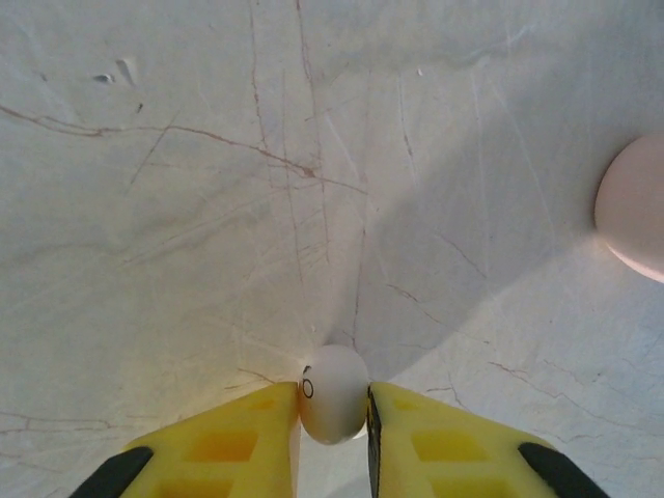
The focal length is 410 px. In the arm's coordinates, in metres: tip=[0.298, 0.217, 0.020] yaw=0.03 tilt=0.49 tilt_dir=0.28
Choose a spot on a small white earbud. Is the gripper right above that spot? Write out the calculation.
Small white earbud: at (334, 392)
Where the gripper would land: (333, 404)
Offset right in the picture ≈ -0.002 m
Offset up in the picture ≈ 0.008 m
Picture right, in the arm's axes = (cos(yaw), sin(yaw)) = (cos(0.03), sin(0.03)) = (1.000, 0.030)
Picture up, in the arm's axes = (-sin(yaw), cos(yaw)) = (-0.030, 1.000)
Move = offset right × picture right + offset up × picture up = -0.002 × (1.000, 0.030) + 0.008 × (-0.030, 1.000) = (-0.002, 0.008) m
New position = tip + move = (0.298, 0.217) + (-0.002, 0.008) = (0.296, 0.225) m
Length of the move = √((-0.002)² + 0.008²) = 0.008 m
Lined up (within 0.02 m)? 0.008 < 0.02, so yes
